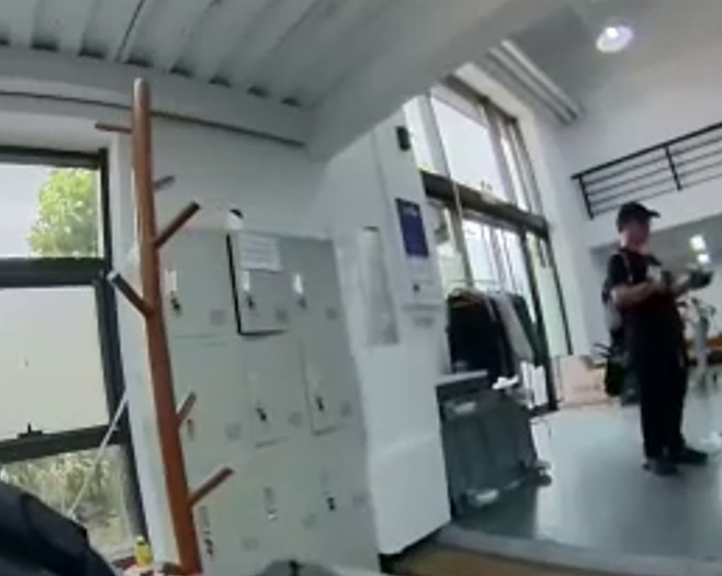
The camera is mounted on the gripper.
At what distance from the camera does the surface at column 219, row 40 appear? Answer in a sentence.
The surface at column 219, row 40 sits about 1.96 metres away.
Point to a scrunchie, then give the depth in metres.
No scrunchie in view, so I can't say.
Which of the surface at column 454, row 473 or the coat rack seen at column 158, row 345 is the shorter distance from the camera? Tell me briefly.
The coat rack seen at column 158, row 345, it seems.
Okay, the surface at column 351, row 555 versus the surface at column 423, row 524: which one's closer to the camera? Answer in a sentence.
That's the surface at column 351, row 555.
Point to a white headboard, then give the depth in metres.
I can't find the white headboard in this picture.
